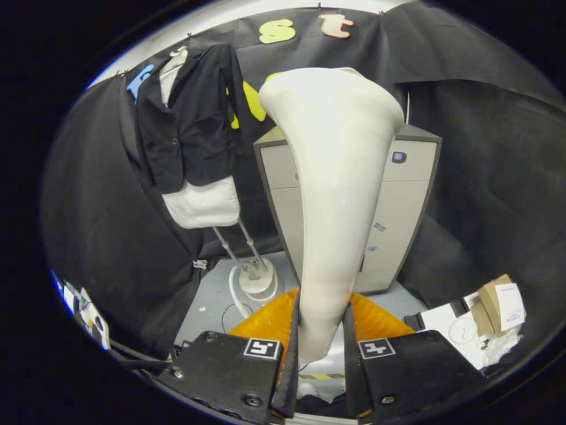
Which is nearer to the camera, would you say: the point at (406,172) or the point at (236,242)? Answer: the point at (406,172)
the depth at the point at (237,159) (inches)? Answer: ~23.8 inches
how much deeper in the frame is the point at (378,273) than the point at (362,308)
In inches, please. Answer: ~27.7 inches
Q: distance between the point at (236,242) and the point at (237,159) (inches)? Answer: ~41.8 inches
